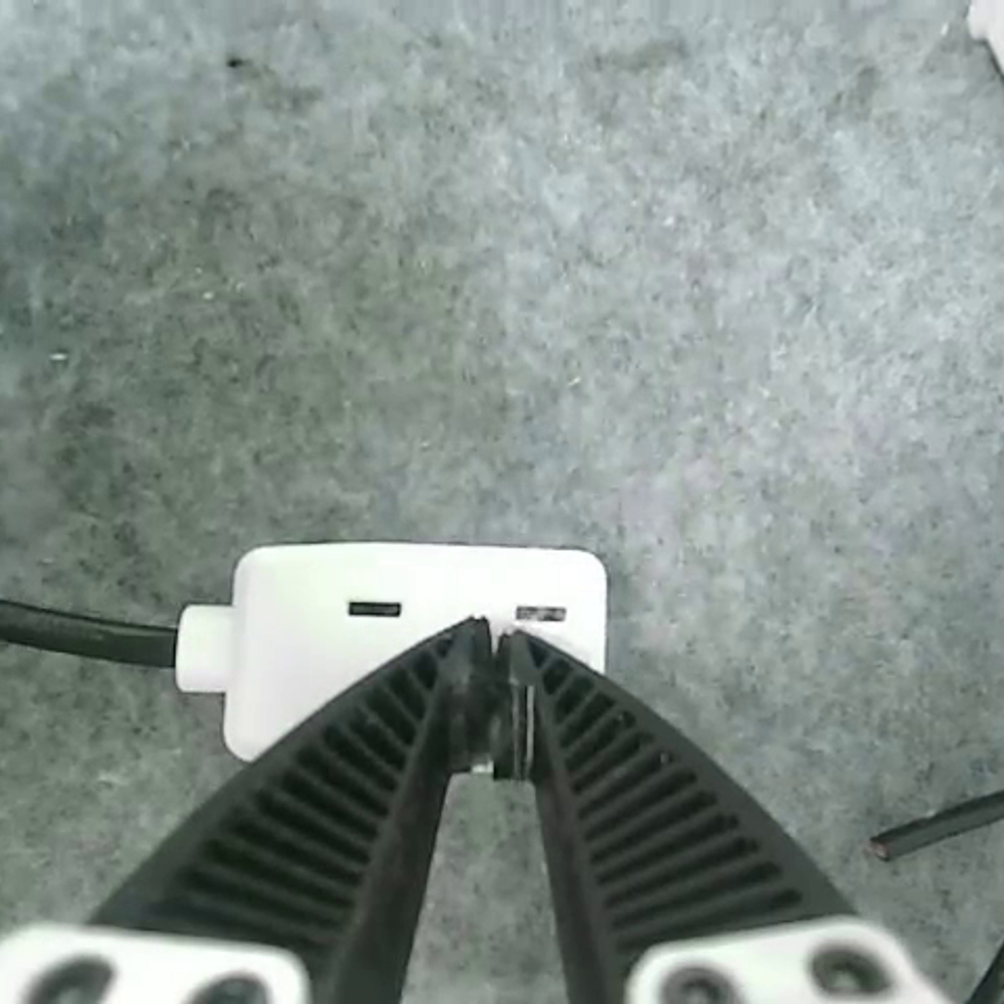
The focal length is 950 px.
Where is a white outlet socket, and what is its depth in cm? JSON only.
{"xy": [323, 639], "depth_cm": 12.9}
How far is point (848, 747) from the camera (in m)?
0.151
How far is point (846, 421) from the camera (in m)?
0.157
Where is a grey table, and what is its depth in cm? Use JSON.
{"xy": [189, 252], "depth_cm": 14.4}
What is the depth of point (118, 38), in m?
0.145
